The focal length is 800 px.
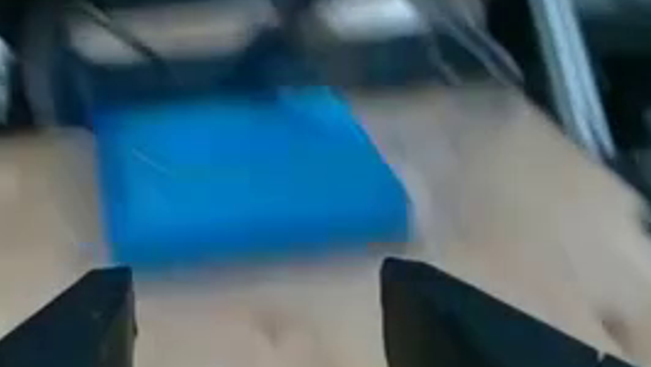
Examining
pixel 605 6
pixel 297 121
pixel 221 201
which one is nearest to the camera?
pixel 221 201

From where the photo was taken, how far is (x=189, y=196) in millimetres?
432

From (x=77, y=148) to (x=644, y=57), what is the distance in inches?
18.07

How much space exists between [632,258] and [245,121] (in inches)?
9.24

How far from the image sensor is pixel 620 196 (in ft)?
1.737

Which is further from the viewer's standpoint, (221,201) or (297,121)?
(297,121)

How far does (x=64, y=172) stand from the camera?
50.7 centimetres

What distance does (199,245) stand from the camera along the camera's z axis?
427mm

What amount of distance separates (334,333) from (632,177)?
0.243m

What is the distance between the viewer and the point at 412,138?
0.568 meters

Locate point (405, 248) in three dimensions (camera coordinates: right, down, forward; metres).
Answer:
(0.042, 0.036, 0.471)

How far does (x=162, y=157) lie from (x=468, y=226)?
7.31 inches

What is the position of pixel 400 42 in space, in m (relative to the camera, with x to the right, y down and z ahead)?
(0.055, -0.111, 0.638)

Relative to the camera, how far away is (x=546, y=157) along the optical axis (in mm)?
560

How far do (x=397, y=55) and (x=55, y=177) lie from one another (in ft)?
0.928

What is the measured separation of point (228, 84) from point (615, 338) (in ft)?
0.900

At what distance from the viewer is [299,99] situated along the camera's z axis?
1.740ft

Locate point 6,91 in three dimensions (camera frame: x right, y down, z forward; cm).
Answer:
(-22.4, -6.4, 52.4)

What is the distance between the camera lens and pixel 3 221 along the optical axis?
461 mm

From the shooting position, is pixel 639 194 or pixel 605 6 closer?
pixel 639 194

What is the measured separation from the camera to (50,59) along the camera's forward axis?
0.516 m

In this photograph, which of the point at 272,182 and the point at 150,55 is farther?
the point at 150,55

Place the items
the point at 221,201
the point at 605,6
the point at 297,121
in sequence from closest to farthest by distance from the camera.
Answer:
the point at 221,201 → the point at 297,121 → the point at 605,6
